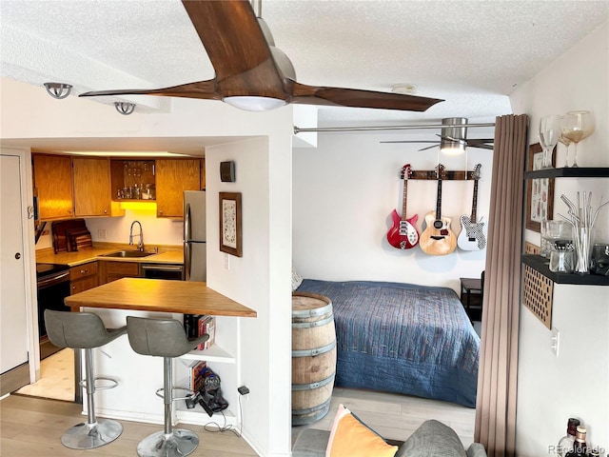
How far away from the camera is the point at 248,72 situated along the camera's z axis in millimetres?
1021

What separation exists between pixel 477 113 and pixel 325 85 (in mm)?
1775

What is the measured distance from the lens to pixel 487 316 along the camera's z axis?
7.63ft

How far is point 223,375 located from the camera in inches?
137

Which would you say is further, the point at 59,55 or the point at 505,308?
the point at 505,308

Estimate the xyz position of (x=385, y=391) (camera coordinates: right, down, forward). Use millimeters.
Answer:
(696, 1396, 3963)

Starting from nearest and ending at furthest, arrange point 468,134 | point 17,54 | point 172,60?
point 17,54 → point 172,60 → point 468,134

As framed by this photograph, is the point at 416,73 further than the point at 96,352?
No

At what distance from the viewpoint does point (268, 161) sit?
110 inches

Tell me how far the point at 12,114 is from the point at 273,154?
6.24 feet

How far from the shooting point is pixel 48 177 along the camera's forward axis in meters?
4.73

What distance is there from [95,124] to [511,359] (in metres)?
2.87

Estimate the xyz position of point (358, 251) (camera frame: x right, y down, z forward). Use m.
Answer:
(0.64, 0.28, 5.48)

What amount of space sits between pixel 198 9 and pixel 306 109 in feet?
8.24

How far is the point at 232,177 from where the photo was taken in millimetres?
3223

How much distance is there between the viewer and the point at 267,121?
279cm

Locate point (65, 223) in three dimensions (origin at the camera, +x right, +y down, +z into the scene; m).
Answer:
(-2.80, -0.06, 5.41)

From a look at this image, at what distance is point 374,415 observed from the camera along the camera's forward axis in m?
3.59

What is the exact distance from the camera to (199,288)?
370 cm

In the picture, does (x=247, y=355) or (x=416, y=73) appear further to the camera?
(x=247, y=355)

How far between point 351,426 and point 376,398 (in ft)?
6.63

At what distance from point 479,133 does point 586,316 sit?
13.0 feet

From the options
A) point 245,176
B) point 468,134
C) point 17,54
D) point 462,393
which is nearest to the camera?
point 17,54
